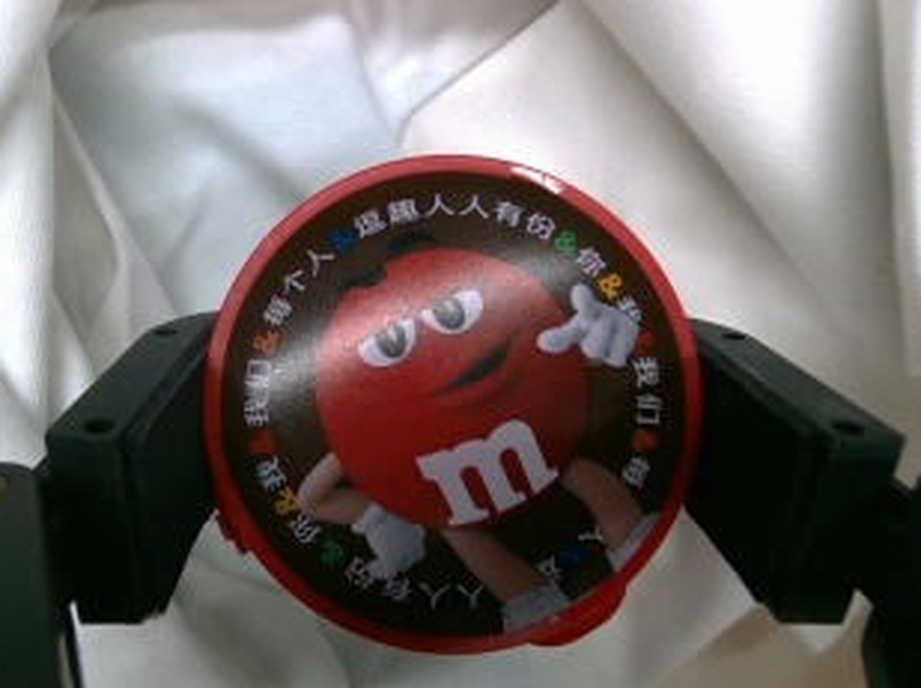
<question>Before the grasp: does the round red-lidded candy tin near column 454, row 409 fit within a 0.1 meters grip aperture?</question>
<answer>yes</answer>
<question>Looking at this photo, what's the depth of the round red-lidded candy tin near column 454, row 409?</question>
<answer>2.9 inches</answer>
